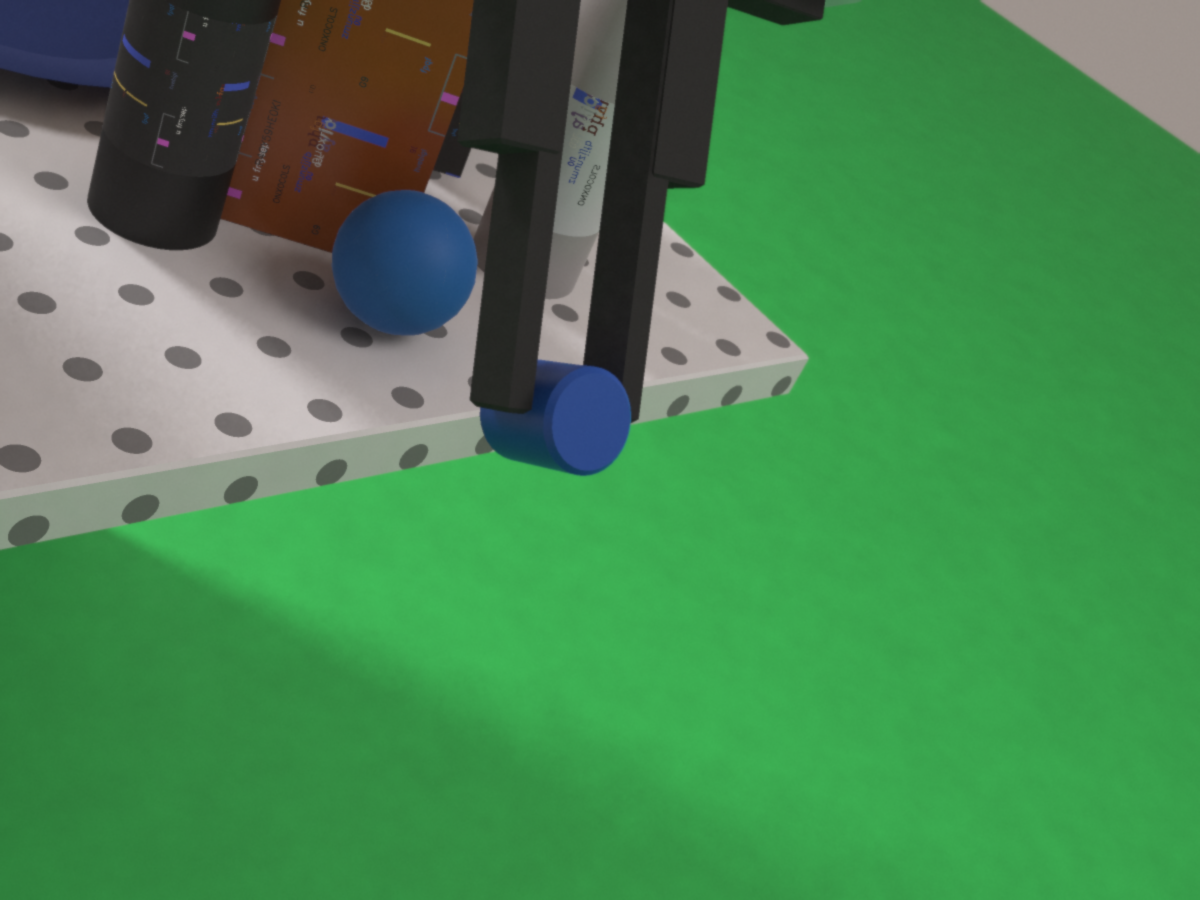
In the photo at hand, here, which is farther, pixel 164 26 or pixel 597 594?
pixel 597 594

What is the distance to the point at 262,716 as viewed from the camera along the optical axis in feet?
4.931

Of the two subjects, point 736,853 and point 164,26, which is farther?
point 736,853

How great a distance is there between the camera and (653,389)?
748 mm

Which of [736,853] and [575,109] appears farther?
[736,853]

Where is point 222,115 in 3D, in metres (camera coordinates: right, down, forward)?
(-0.164, -0.146, 0.634)

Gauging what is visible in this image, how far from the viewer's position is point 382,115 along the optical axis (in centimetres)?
67.6

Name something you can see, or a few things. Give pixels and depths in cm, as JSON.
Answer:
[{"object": "cylinder", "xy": [565, 421], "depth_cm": 33.3}]

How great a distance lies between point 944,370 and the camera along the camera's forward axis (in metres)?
2.769

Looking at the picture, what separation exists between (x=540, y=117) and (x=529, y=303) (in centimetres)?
4.1

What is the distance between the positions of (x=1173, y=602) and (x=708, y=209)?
3.790 ft

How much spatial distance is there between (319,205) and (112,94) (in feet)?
0.356

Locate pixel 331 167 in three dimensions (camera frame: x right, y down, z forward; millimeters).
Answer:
(-127, -134, 691)

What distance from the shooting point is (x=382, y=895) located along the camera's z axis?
1.393 meters

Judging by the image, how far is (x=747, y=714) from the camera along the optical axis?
179.6 centimetres

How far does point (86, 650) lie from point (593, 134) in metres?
0.997

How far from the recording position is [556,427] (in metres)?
0.332

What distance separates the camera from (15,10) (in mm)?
777
